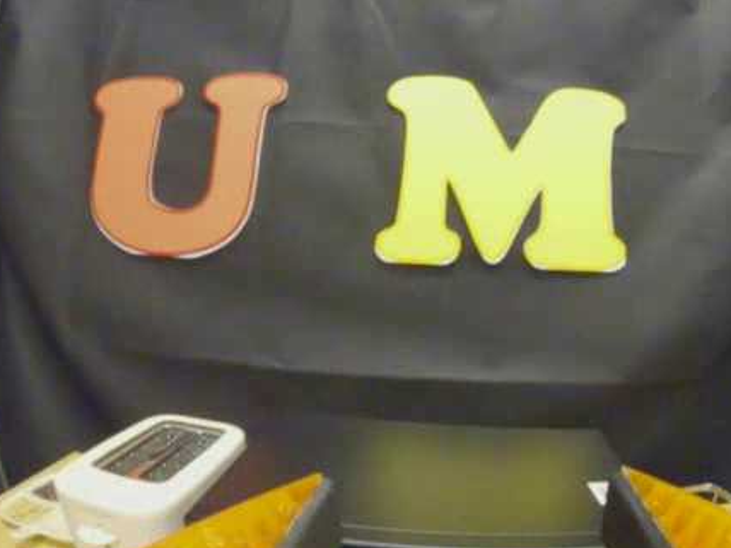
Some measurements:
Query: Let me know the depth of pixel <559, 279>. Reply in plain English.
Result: I'd say 29.5 inches.
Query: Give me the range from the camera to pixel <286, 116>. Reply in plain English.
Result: It's roughly 32.1 inches from the lens.
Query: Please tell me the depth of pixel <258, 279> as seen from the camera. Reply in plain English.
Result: Maybe 31.2 inches.
